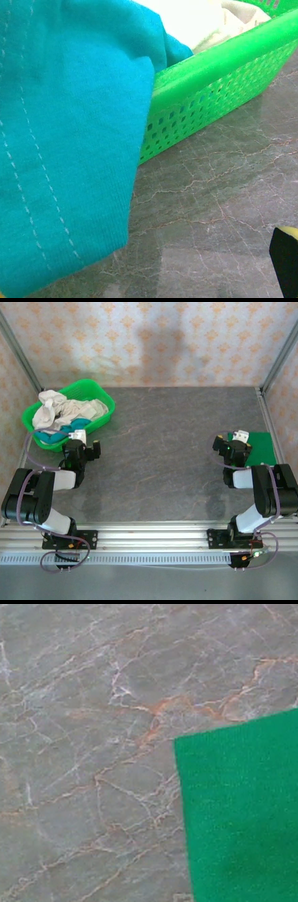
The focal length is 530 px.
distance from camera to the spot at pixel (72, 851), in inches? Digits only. 7.5
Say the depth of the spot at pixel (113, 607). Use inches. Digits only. 10.6
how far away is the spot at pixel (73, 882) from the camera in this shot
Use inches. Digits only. 7.2
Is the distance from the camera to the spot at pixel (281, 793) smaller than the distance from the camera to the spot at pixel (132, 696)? yes
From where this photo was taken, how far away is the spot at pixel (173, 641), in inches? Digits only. 9.7
